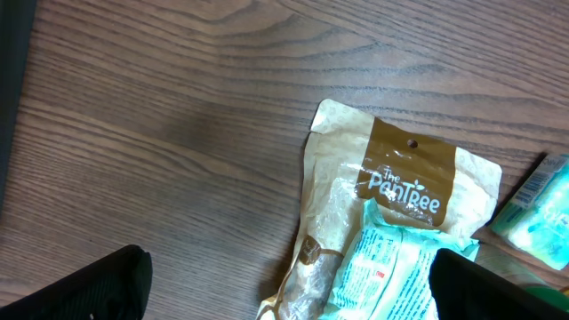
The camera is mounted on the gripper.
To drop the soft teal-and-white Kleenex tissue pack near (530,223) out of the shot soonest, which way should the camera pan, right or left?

left

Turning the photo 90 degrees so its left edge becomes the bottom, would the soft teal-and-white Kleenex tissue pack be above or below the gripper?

above

